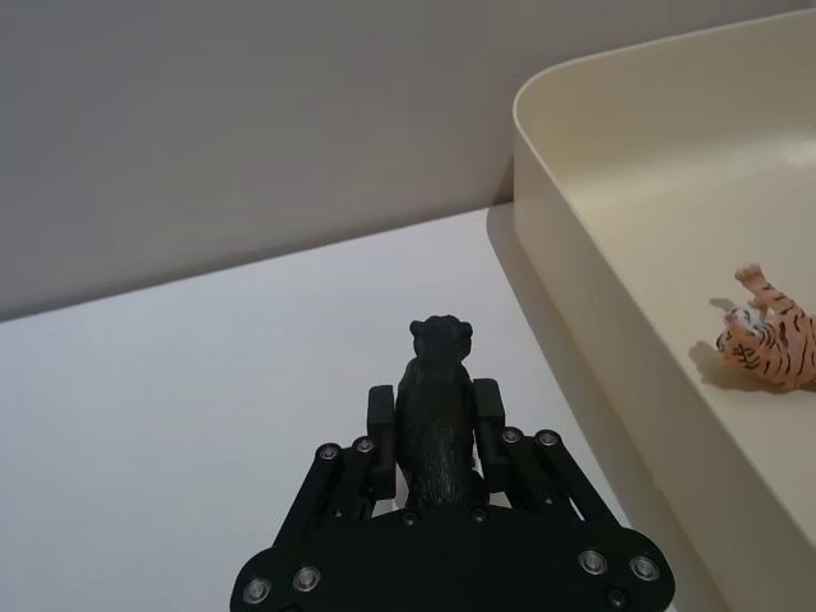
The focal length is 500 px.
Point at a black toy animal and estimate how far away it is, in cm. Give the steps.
Pixel: (435, 392)
Edge pixels: (395, 415), (474, 408)
Span in pixels = √((474 - 395)² + (415 - 408)²) = 79 px
Actual span ≈ 2.6 cm
Distance = focal length × actual span / span in pixels = 500 × 2.6 / 79 = 16.5 cm
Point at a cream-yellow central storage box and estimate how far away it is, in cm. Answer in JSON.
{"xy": [667, 152], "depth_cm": 30.6}
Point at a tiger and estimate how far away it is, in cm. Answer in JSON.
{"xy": [769, 344], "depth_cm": 22.6}
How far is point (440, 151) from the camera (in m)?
0.299
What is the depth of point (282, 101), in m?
0.249
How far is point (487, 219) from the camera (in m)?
0.325
